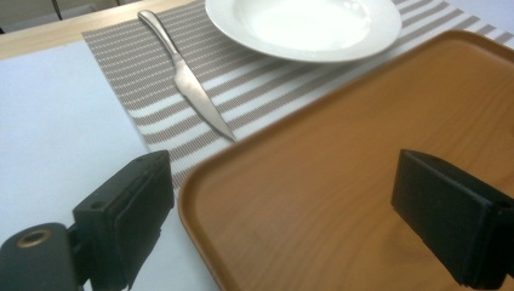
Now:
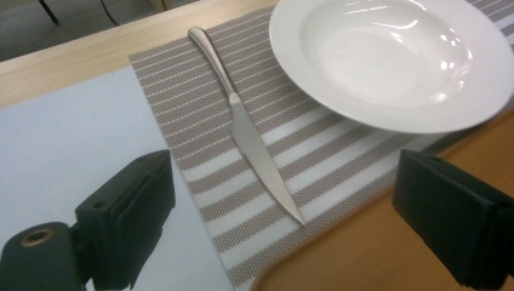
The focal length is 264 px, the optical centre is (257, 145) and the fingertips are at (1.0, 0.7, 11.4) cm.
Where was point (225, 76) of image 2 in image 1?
[170, 43]
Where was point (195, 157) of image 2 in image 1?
[141, 101]
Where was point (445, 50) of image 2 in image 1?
[350, 12]
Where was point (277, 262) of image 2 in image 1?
[205, 163]
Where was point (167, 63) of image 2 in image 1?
[118, 37]
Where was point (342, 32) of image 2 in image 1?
[270, 7]
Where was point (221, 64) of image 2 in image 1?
[167, 36]
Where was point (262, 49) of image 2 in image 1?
[204, 25]
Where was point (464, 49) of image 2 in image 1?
[363, 9]
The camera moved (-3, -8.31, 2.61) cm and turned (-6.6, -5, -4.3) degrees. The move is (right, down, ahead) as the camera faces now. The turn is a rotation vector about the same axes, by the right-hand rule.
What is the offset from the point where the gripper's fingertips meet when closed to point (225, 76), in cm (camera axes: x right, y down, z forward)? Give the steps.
Same point in image 1: (170, 43)
Lens distortion: small
Corrected for the turn = (170, 43) rotated by (6.6, 5, 4.3) degrees = (200, 4)
Shift in y = 4 - 76 = -72 px
Pixels from centre = 4 - 145 = -141 px
Depth = (focal length · move down - pixels from centre · move ahead) / shift = (264 · (-8.31) - (-141) · 2.61) / (-72) = (-2193.84 - (-368.01)) / (-72) = -1825.83 / (-72) = 25.4 cm
Right of the camera = (x - centre x) · depth / focal length = (225 - 257) · 25.4 / 264 = -3.1 cm
Down from the camera = (y - centre y) · depth / focal length = (76 - 145) · 25.4 / 264 = -6.6 cm
From the fingertips = (right, down, depth) - fingertips = (-3.1, -6.6, 25.4) - (1.0, 0.7, 11.4) = (-4.1, -7.3, 14.0) cm
Between the fingers? no
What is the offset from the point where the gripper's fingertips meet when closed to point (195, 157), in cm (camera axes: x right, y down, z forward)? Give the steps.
Same point in image 1: (141, 101)
Lens distortion: small
Corrected for the turn = (141, 101) rotated by (6.6, 5, 4.3) degrees = (169, 63)
Shift in y = 63 - 157 = -94 px
Pixels from centre = 63 - 145 = -82 px
Depth = (focal length · move down - pixels from centre · move ahead) / shift = (264 · (-8.31) - (-82) · 2.61) / (-94) = (-2193.84 - (-214.02)) / (-94) = -1979.82 / (-94) = 21.1 cm
Right of the camera = (x - centre x) · depth / focal length = (195 - 257) · 21.1 / 264 = -5.0 cm
Down from the camera = (y - centre y) · depth / focal length = (157 - 145) · 21.1 / 264 = 1.0 cm
From the fingertips = (right, down, depth) - fingertips = (-5.0, 1.0, 21.1) - (1.0, 0.7, 11.4) = (-6.0, 0.3, 9.7) cm
Between the fingers? no
